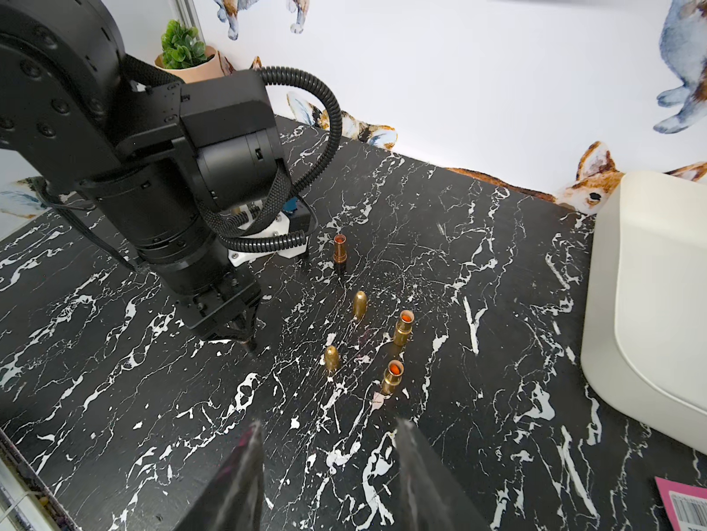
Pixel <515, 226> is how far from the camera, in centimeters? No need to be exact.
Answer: 52 centimeters
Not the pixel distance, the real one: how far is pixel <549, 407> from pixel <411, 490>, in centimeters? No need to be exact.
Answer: 35 centimeters
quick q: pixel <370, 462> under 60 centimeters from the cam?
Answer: yep
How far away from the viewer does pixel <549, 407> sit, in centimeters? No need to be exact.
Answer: 36 centimeters
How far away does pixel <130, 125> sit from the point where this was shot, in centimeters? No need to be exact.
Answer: 15 centimeters
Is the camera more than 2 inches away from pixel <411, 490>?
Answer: yep
